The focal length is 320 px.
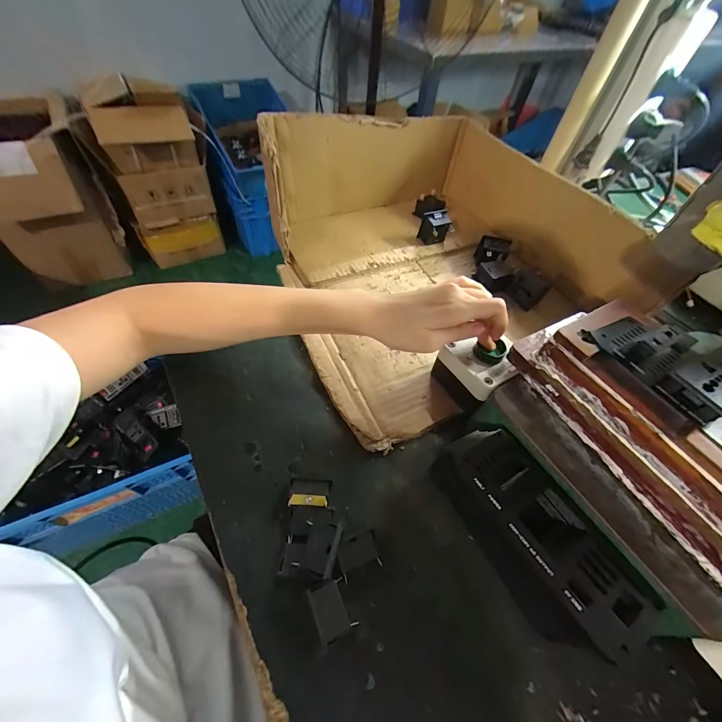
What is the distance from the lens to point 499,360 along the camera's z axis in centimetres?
30.9

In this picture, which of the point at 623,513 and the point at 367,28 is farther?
the point at 367,28

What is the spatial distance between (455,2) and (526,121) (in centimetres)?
101.0

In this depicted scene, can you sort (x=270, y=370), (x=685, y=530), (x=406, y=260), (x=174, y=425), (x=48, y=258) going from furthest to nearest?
1. (x=48, y=258)
2. (x=174, y=425)
3. (x=406, y=260)
4. (x=270, y=370)
5. (x=685, y=530)

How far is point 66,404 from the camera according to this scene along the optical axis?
0.736ft

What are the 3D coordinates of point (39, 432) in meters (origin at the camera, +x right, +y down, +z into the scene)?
(-0.214, 0.048, 0.214)

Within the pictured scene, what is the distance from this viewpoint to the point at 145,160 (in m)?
1.048

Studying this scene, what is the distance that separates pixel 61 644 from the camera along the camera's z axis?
17.4 centimetres

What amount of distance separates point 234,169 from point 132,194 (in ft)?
1.139

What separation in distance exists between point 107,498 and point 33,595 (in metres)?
0.636

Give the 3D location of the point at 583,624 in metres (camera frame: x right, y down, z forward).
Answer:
(0.136, 0.160, 0.196)

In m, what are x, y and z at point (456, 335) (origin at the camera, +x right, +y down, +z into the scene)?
(0.084, -0.022, 0.285)

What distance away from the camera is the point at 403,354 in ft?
1.223

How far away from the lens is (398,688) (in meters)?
0.213

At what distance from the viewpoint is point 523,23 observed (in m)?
1.335

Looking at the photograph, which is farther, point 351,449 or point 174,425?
point 174,425

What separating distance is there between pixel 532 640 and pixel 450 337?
0.234m

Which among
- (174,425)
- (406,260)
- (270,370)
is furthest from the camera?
(174,425)

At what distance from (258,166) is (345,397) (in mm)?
1140

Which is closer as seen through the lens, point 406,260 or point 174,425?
point 406,260

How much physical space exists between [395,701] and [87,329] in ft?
1.123

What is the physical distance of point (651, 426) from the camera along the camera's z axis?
0.727 feet

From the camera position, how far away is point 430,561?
25.8 centimetres
